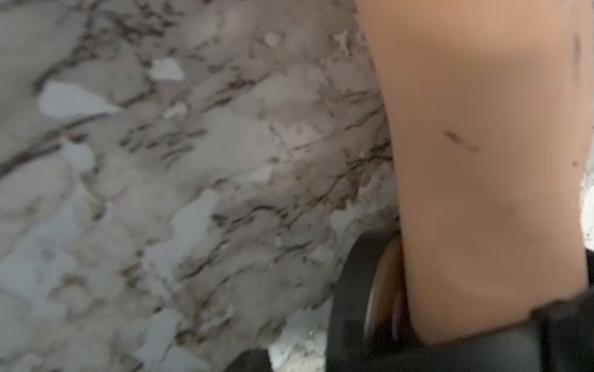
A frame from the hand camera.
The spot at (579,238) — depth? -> 7.9 cm.
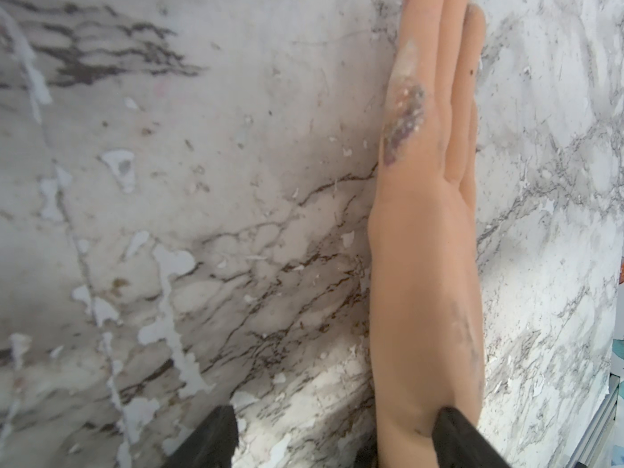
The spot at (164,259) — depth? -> 8.5 cm.
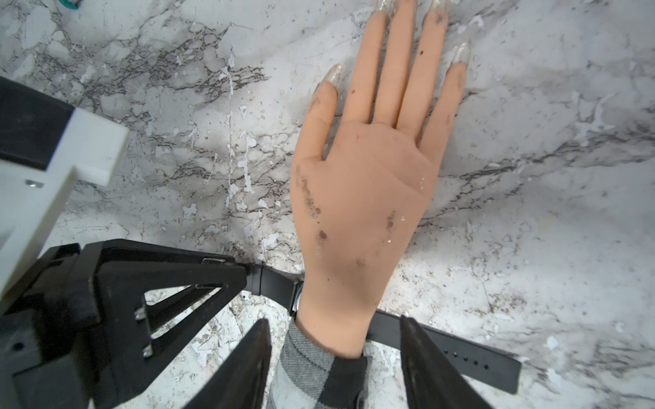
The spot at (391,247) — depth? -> 12.6 cm.
